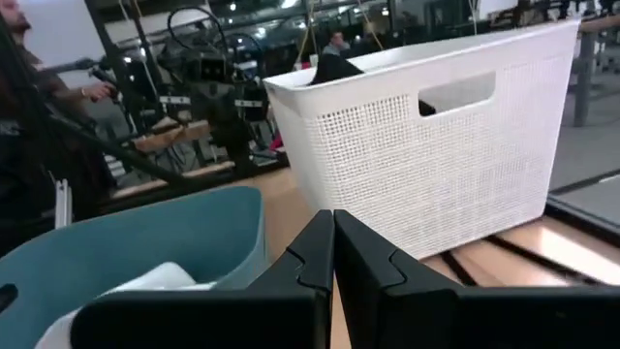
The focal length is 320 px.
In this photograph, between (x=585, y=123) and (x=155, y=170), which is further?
(x=585, y=123)

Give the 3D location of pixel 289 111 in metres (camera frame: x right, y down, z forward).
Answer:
(-0.019, -0.063, 0.316)

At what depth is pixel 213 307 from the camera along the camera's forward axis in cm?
3.5

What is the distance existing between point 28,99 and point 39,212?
0.248 m

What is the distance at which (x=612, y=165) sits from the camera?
2185 millimetres

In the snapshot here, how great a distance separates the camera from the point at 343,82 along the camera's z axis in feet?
0.839

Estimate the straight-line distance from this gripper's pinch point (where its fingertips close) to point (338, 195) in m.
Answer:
0.191

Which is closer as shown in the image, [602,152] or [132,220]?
[132,220]

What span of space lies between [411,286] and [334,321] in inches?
11.25

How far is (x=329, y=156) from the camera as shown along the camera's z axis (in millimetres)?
282

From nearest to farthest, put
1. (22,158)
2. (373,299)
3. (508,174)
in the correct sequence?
1. (373,299)
2. (508,174)
3. (22,158)

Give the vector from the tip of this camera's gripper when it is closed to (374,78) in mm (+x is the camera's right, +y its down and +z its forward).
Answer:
(45, -99, 151)

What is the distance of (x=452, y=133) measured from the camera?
0.302 meters

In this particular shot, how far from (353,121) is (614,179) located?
8.676ft

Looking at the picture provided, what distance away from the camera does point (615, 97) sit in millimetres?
3208

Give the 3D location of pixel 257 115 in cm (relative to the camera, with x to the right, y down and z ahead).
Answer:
(-9.3, -10.9, 58.0)

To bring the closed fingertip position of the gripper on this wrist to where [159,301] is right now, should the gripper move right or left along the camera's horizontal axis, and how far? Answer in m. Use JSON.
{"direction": "left", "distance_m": 0.027}

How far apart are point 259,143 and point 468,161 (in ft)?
1.726

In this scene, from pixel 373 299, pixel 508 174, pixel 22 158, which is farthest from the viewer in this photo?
pixel 22 158

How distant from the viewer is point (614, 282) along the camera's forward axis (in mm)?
287

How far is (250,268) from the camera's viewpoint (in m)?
0.239

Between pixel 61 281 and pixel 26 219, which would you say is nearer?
pixel 61 281

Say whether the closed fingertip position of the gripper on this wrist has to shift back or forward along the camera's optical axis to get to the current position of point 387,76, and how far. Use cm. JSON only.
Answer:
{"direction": "forward", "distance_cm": 15.3}

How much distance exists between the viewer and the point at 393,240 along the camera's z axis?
0.335 meters

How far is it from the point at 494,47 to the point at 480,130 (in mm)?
77

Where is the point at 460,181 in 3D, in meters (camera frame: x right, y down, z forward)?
(0.160, 0.007, 0.327)

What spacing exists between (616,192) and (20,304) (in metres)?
2.718
